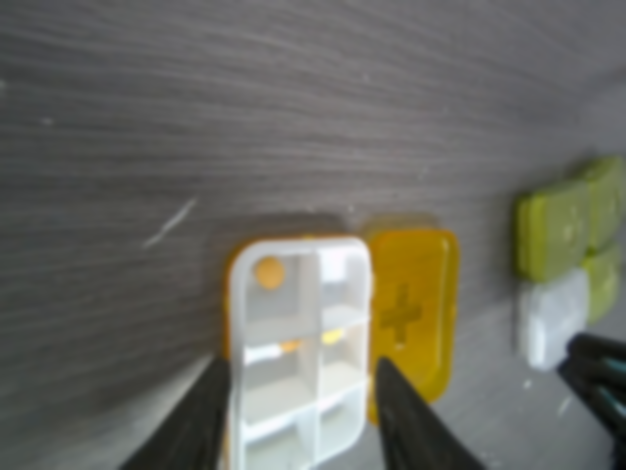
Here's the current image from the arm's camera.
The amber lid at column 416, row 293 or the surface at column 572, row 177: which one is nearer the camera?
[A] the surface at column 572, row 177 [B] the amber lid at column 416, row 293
[B] the amber lid at column 416, row 293
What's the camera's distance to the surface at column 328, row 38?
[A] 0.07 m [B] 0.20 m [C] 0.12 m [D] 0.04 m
[C] 0.12 m
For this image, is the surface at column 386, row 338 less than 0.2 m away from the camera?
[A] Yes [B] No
[A] Yes
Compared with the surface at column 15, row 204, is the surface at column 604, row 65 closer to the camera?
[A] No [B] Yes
[A] No
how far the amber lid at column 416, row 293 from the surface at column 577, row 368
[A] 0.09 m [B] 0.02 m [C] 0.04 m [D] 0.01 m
[A] 0.09 m
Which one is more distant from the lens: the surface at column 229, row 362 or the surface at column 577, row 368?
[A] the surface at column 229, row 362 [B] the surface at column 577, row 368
[B] the surface at column 577, row 368
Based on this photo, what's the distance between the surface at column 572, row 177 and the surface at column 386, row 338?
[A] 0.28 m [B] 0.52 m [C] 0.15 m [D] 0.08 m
[A] 0.28 m
